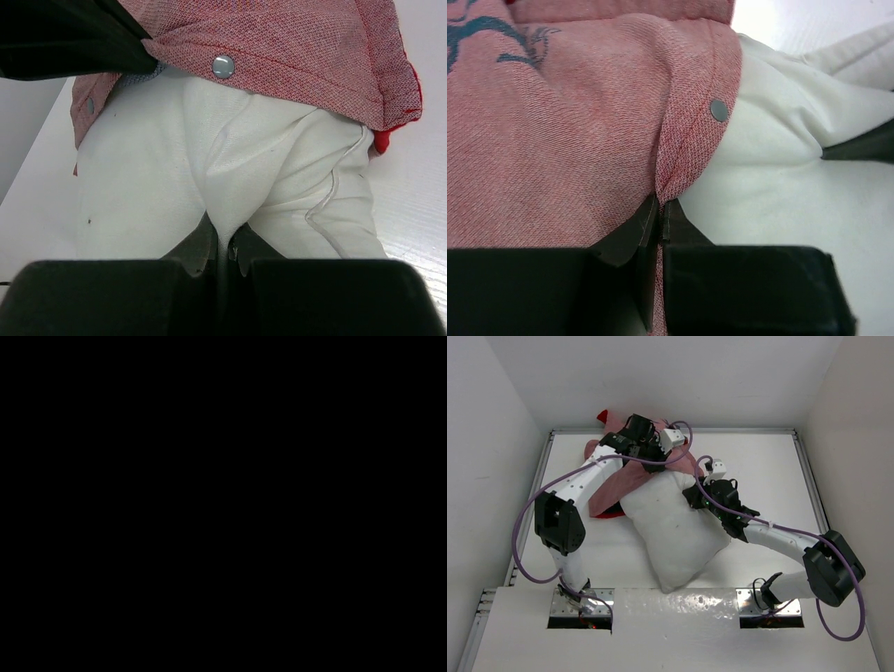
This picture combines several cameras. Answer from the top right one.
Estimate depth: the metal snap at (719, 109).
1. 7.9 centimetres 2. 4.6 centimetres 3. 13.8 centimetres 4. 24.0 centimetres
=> 3. 13.8 centimetres
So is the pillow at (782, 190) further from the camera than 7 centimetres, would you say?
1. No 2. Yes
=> 2. Yes
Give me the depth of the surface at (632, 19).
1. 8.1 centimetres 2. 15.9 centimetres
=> 2. 15.9 centimetres
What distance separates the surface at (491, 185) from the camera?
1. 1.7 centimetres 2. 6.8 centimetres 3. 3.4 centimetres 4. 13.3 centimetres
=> 4. 13.3 centimetres
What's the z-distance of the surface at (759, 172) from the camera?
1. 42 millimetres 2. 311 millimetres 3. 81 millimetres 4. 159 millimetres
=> 4. 159 millimetres
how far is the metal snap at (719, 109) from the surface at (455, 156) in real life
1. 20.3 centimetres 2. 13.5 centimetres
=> 2. 13.5 centimetres
